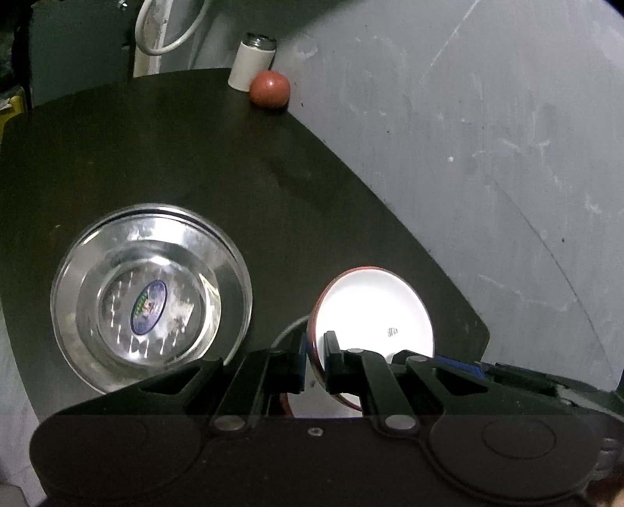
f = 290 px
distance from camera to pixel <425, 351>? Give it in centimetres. I'd say 18.2 centimetres.
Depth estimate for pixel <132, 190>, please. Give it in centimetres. 26.7 centimetres from the camera.
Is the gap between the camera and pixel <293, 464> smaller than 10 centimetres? yep
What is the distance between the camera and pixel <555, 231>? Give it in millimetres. Pixel <555, 231> sits about 265 millimetres away.
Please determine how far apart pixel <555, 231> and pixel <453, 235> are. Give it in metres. My estimate is 0.148 metres.
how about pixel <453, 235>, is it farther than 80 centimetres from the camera nope
